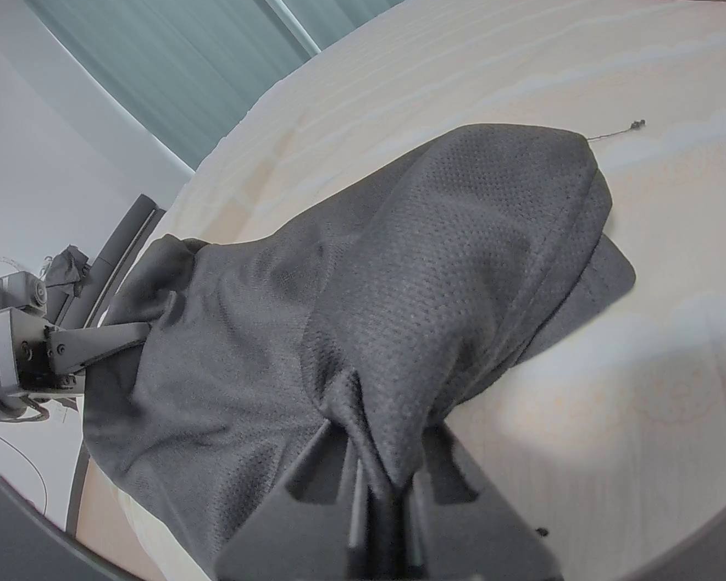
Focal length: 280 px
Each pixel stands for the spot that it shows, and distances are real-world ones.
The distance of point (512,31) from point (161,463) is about 16.5 inches.
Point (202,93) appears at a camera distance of 58.7 inches.
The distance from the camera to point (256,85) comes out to 56.4 inches.
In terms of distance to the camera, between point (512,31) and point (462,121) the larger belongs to point (512,31).
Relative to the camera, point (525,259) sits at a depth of 2.9 inches.
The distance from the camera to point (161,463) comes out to 5.1 inches.
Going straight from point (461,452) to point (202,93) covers 88.8 inches.
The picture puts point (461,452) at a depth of 2.6 inches.
